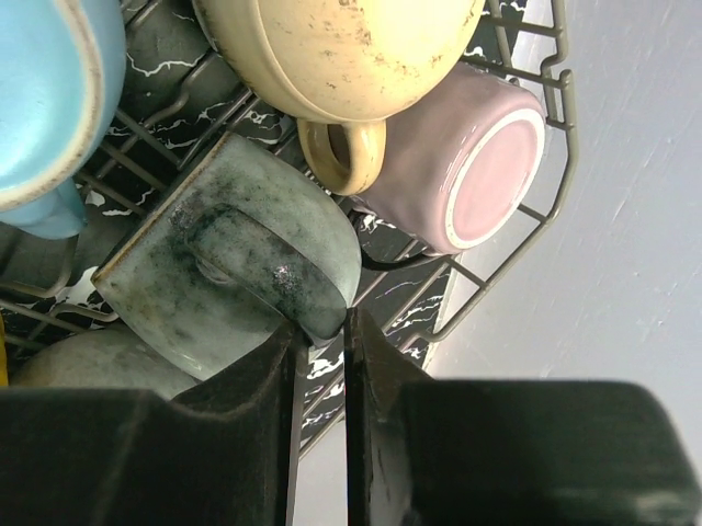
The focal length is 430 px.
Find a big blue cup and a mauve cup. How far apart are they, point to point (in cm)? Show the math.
Big blue cup: at (64, 46), depth ≈ 7.4 cm
Mauve cup: at (464, 150), depth ≈ 17.5 cm
Gap across the image ≈ 9.6 cm
Depth gap = 17.5 − 7.4 = 10.1 cm
Total distance = √(gap across the image² + depth gap²) = √(9.6² + 10.1²) = 13.9 cm
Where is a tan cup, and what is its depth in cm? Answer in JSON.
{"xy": [347, 63], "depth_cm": 12.8}
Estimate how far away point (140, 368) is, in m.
0.200
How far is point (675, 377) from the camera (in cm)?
30.4
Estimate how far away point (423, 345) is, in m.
0.465
